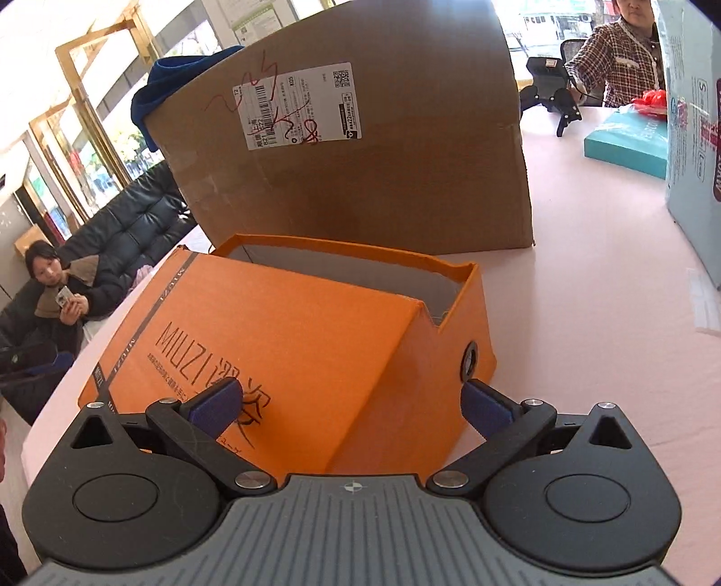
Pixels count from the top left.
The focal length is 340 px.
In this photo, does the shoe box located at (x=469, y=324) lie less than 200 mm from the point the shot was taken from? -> yes
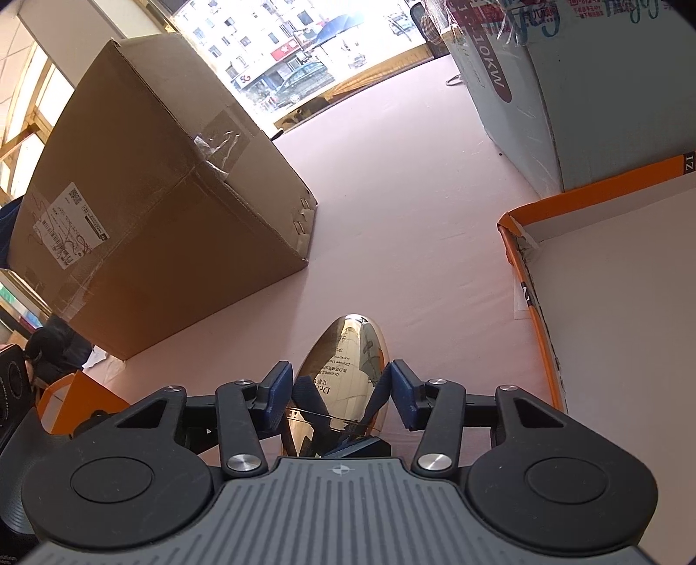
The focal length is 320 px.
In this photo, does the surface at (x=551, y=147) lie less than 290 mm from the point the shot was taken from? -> yes
